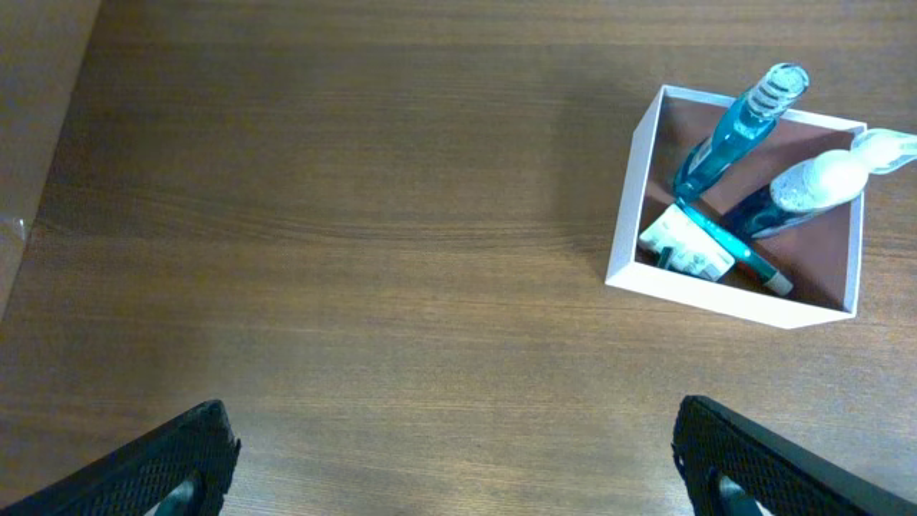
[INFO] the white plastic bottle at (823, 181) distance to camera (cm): 39.0
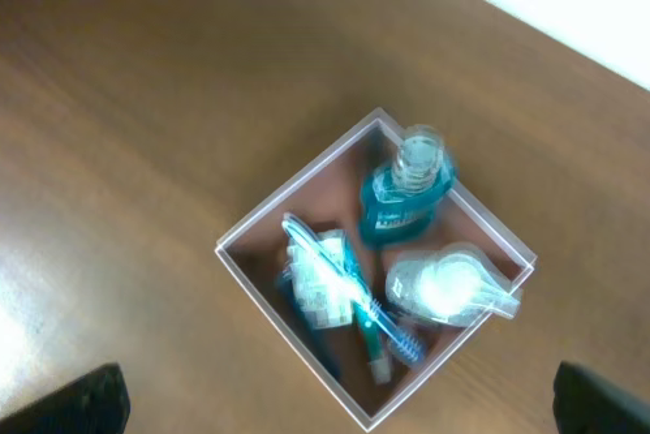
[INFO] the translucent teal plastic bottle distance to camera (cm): 30.3
